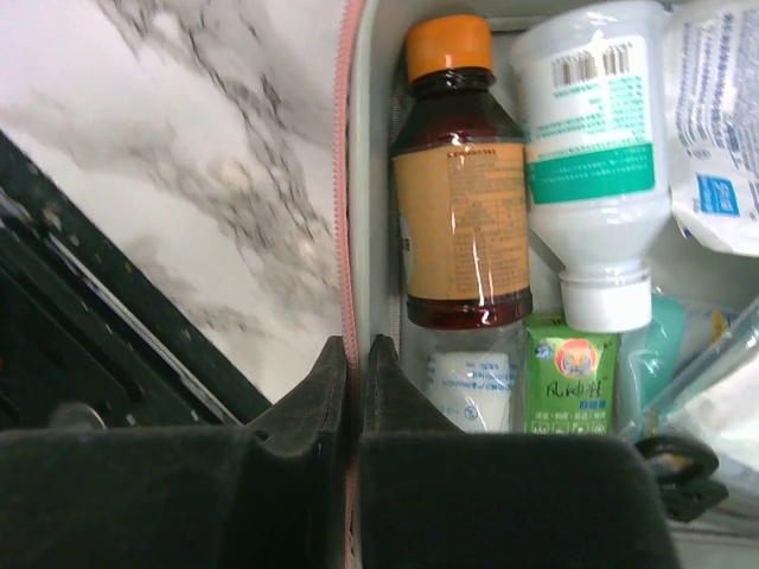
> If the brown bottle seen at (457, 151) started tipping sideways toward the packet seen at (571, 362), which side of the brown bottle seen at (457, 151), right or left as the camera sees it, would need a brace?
right
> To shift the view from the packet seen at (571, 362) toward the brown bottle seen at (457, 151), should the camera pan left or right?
left
